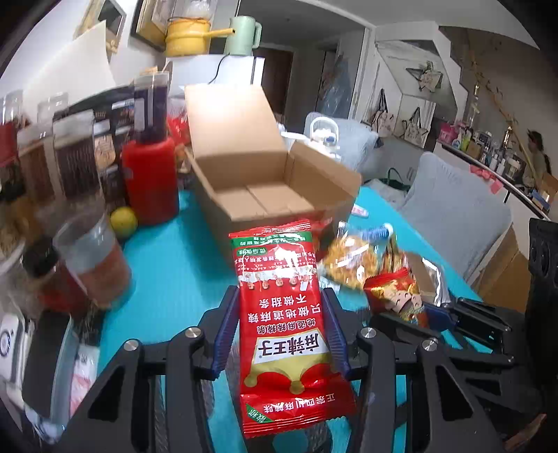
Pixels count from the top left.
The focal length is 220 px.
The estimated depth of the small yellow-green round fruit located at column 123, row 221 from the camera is 29.2 cm.
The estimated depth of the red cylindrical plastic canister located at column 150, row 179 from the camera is 29.6 cm.
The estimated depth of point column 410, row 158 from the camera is 189.1 cm.
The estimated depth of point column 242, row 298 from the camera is 11.1 cm.
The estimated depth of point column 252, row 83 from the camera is 88.4 cm.
